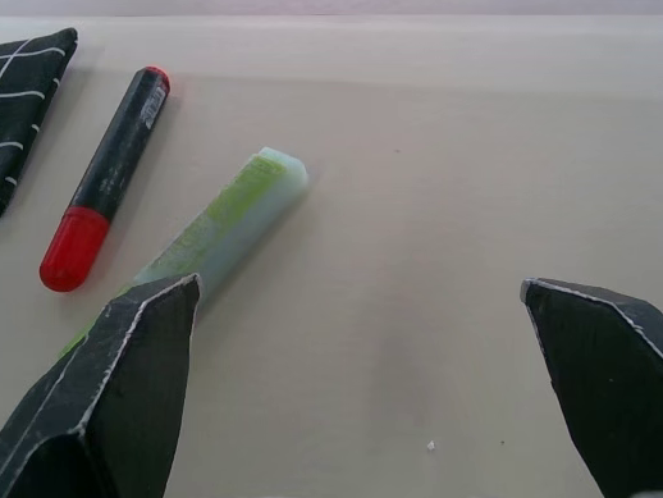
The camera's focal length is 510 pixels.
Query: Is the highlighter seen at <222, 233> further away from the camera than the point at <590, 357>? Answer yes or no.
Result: Yes.
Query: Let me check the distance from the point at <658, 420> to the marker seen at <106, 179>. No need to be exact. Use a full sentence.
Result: Going straight from the point at <658, 420> to the marker seen at <106, 179> covers 21 cm.
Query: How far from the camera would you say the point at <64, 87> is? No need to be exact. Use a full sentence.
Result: Seen from the camera, the point at <64, 87> lies at a depth of 27 cm.
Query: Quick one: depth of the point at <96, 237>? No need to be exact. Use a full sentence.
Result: From the lens, the point at <96, 237> is about 20 cm away.
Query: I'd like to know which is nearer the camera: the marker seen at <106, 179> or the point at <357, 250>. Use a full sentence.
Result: Between the marker seen at <106, 179> and the point at <357, 250>, the one closer to the camera is the point at <357, 250>.
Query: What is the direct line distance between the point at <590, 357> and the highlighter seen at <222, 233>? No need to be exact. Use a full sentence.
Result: As the crow flies, the point at <590, 357> to the highlighter seen at <222, 233> is 13 cm.
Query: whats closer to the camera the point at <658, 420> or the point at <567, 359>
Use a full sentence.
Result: Looking at the point at <658, 420> and the point at <567, 359>, the camera sits closer to the point at <658, 420>.
